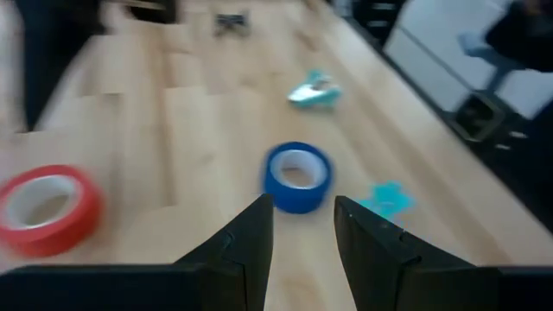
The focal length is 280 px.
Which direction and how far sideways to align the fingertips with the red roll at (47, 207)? Left: 18.9 cm.
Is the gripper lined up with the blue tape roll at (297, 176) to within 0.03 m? No.
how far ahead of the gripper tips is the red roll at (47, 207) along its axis 9.1 cm.
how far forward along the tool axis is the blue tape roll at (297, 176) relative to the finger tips 14.7 cm.
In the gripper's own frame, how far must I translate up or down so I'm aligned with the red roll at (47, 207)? Down: 5.3 cm.
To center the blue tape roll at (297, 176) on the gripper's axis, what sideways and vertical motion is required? Right: 0.7 cm, down: 5.1 cm.
